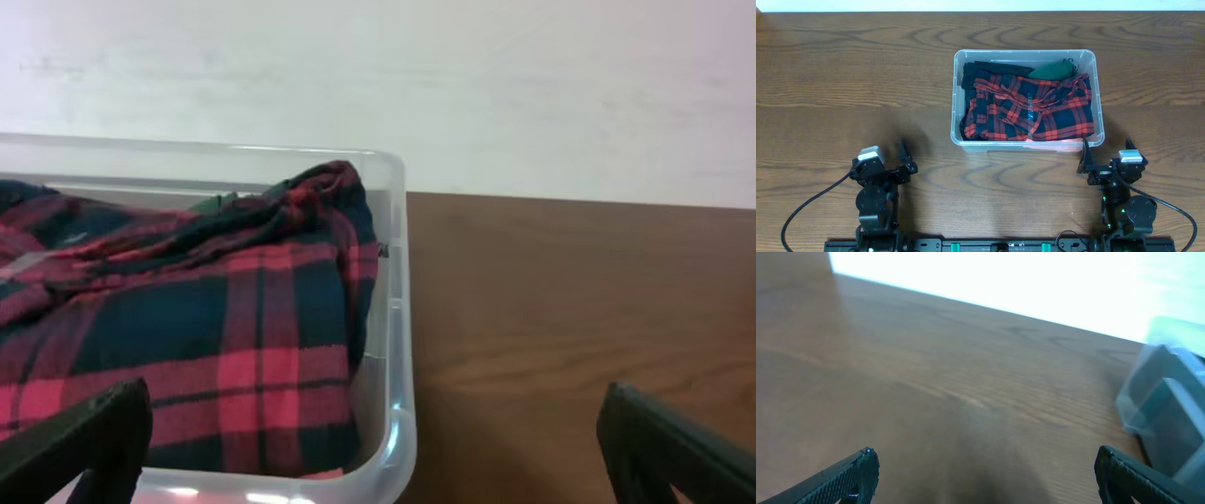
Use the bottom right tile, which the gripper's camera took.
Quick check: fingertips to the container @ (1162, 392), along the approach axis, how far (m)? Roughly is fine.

0.15 meters

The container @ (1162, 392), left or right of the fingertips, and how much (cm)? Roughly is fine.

Right 20 centimeters

